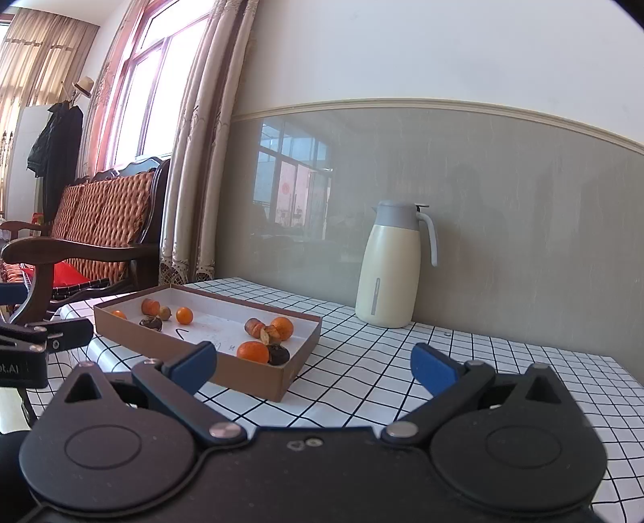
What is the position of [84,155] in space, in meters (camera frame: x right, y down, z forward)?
(-1.707, -0.871, 1.602)

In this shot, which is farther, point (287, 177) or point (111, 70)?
point (111, 70)

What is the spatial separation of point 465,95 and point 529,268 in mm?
470

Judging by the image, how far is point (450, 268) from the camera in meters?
0.673

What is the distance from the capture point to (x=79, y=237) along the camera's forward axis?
126.3 centimetres

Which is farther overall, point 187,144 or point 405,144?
point 187,144

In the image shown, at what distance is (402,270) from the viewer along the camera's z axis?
61.8cm

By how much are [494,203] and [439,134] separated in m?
0.220

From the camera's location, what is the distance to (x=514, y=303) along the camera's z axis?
60.2cm

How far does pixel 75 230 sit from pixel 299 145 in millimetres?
1439

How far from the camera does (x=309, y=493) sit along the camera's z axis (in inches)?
1.55

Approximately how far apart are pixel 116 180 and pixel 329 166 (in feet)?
3.560

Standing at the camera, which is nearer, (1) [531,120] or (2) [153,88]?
(1) [531,120]

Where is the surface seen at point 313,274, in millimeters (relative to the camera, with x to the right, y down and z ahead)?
(-4, 2, 847)

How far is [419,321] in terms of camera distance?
71.6cm

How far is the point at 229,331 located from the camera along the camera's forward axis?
0.505 m

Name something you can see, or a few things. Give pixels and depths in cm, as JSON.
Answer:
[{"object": "jug", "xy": [389, 270], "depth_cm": 62.0}, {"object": "checked cloth", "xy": [403, 362], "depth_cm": 47.0}, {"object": "dark fruit", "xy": [279, 354], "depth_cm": 41.1}]

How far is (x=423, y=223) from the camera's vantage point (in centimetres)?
65.3
